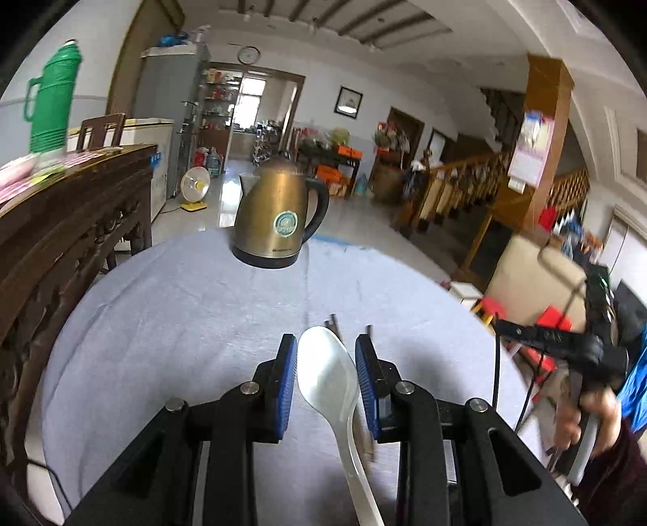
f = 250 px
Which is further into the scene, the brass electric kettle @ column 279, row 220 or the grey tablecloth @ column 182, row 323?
The brass electric kettle.
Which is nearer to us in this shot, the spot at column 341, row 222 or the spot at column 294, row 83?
The spot at column 341, row 222.
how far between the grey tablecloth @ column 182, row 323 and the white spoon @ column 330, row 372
Approximately 27 centimetres.
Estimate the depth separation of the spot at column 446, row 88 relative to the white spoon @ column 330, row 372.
Approximately 331 centimetres.
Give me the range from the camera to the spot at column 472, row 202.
Approximately 316 centimetres.
